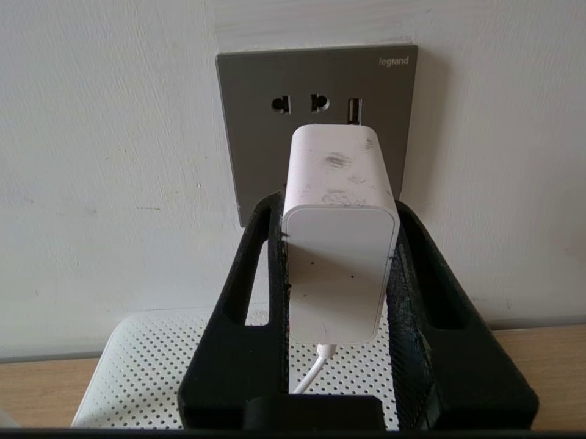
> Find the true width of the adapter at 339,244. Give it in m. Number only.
0.029
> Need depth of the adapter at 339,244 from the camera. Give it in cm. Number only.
10.5
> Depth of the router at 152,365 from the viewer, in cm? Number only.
21.7
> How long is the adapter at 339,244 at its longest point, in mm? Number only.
71
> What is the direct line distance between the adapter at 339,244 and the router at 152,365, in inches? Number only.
6.4
